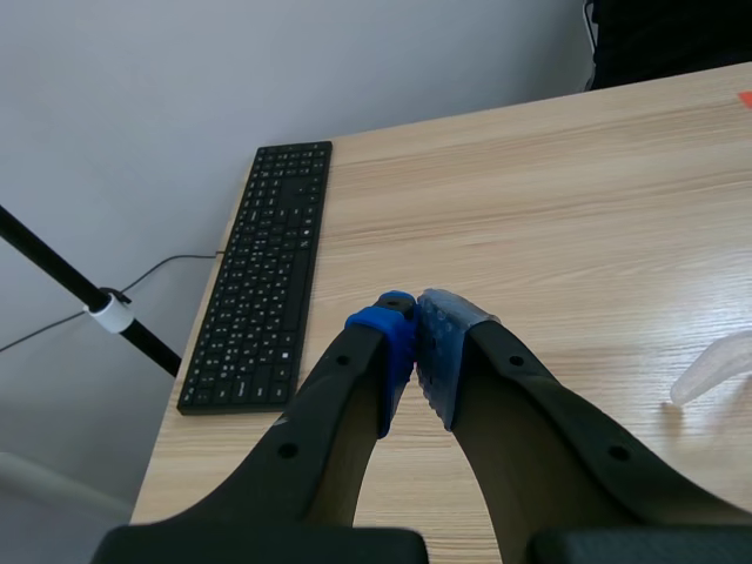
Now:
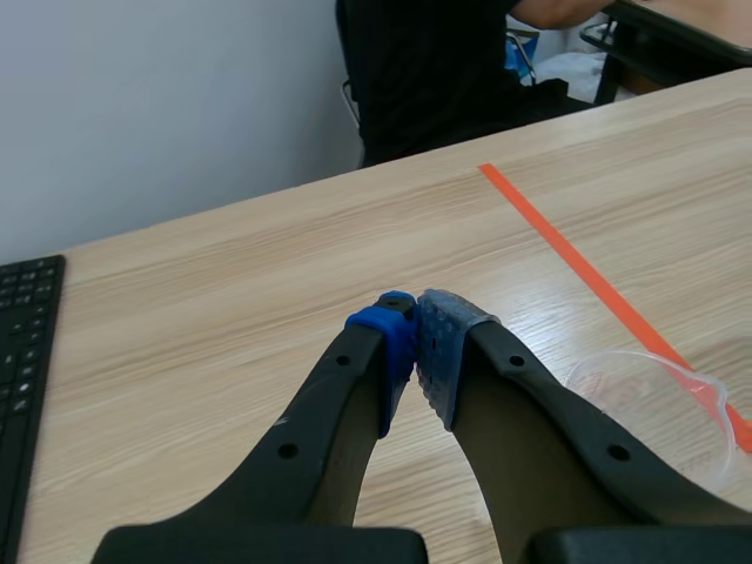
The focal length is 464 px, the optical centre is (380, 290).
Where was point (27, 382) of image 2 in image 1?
[308, 229]
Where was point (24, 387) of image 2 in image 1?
[306, 232]
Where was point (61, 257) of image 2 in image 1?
[330, 143]
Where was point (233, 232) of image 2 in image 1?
[469, 137]
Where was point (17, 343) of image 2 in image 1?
[300, 201]
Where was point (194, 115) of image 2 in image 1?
[438, 30]
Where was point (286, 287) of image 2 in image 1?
[513, 188]
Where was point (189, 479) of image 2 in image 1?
hidden
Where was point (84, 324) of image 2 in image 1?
[345, 196]
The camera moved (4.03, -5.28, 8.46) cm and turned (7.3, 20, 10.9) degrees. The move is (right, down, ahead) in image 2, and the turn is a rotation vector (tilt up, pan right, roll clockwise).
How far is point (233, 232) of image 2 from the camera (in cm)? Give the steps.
Same point in image 1: (469, 137)
Lens distortion: small
Without the rotation = (469, 137) rotated by (-7.3, -20, -10.9) degrees = (282, 202)
Disparity in x = 282 - 233 = 49 px
Pixels from centre = 282 - 380 = -98 px
Depth = (focal length * move right - pixels from centre * move ahead) / disparity = (464 * 4.03 - (-98) * 8.46) / 49 = (1869.92 - (-829.08)) / 49 = 2699 / 49 = 55.1 cm
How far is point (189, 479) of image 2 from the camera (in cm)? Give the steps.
Same point in image 1: hidden, so can't triangulate
Depth by eye ≈ 35.0 cm
